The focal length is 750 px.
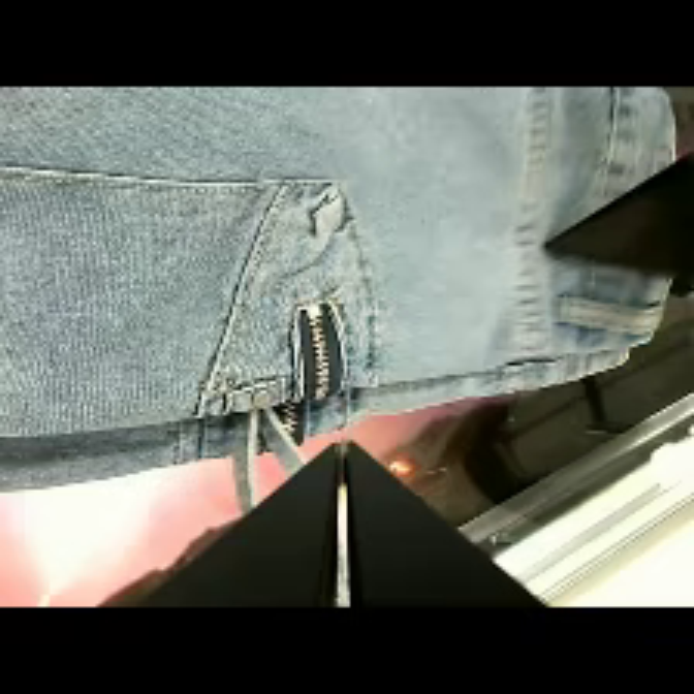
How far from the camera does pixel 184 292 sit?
0.809 feet

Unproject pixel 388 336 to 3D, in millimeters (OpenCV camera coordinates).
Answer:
(26, -9, 299)

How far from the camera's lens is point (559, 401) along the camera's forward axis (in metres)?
0.385

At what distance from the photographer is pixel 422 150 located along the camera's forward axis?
0.947 feet

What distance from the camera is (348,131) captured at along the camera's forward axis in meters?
0.270

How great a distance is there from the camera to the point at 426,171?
11.49 inches

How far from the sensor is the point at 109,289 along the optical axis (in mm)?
233

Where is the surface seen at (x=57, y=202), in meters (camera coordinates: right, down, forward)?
(-0.079, -0.046, 0.220)

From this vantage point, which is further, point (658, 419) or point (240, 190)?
point (658, 419)

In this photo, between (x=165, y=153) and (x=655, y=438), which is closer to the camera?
(x=165, y=153)

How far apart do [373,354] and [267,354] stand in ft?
0.158

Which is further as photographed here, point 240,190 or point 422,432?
point 422,432

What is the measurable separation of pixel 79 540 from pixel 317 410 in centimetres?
10.5

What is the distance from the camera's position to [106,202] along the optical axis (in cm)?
22.6

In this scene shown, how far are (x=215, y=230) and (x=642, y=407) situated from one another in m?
0.277

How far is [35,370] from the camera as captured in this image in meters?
0.229

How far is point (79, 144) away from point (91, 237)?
2.7 cm

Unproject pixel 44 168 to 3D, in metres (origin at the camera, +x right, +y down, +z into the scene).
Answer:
(-0.081, -0.056, 0.217)

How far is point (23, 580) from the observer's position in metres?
0.278

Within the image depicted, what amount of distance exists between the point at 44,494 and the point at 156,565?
5.3 cm

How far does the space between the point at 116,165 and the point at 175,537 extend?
152mm
